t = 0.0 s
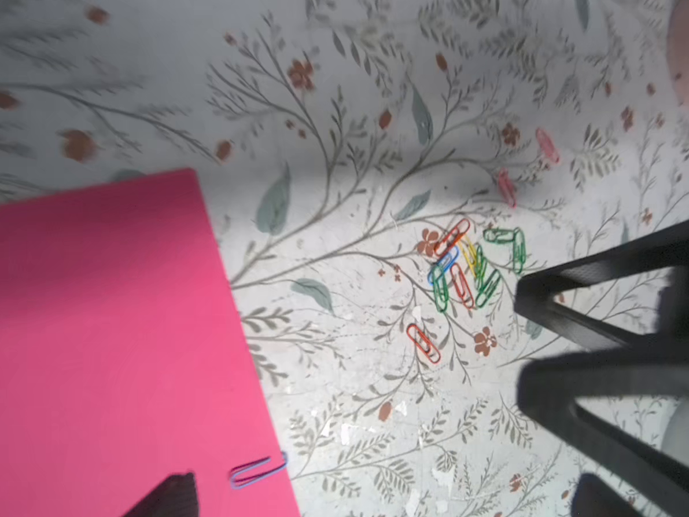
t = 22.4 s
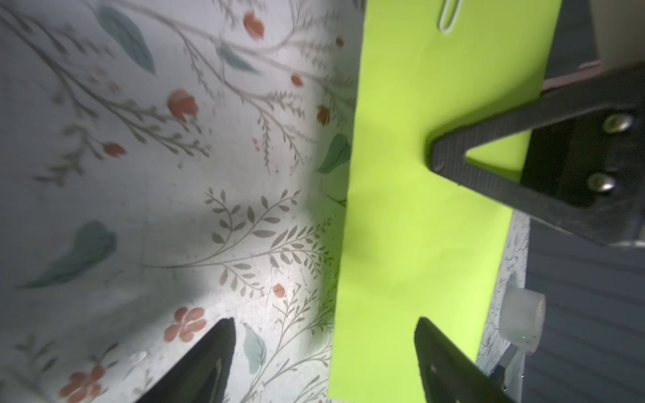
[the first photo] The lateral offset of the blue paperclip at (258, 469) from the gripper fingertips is 6 cm left.
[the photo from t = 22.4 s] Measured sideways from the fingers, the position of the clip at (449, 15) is 6 cm right.
